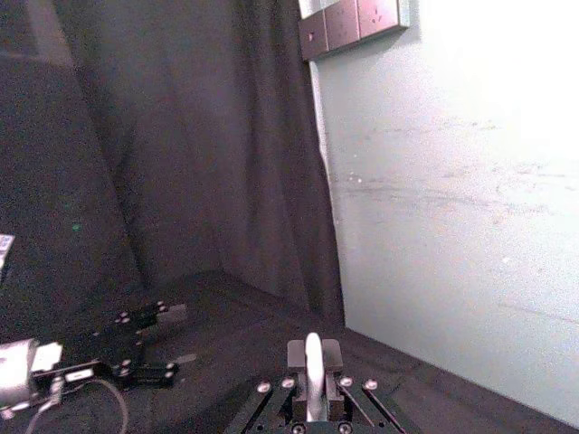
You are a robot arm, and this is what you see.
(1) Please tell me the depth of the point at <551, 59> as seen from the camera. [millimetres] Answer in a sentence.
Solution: The camera is separated from the point at <551, 59> by 521 millimetres.
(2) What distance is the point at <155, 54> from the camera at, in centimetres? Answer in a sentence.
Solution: The camera is separated from the point at <155, 54> by 74.0 centimetres.
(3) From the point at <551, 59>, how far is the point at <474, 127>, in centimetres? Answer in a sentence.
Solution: The segment joining the point at <551, 59> and the point at <474, 127> has a length of 14.0 centimetres.
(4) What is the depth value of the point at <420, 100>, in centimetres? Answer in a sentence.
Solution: From the viewpoint of this photo, the point at <420, 100> is 68.6 centimetres away.
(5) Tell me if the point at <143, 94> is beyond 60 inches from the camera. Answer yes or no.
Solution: No.
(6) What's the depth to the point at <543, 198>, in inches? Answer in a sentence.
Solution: The point at <543, 198> lies at roughly 22.6 inches from the camera.
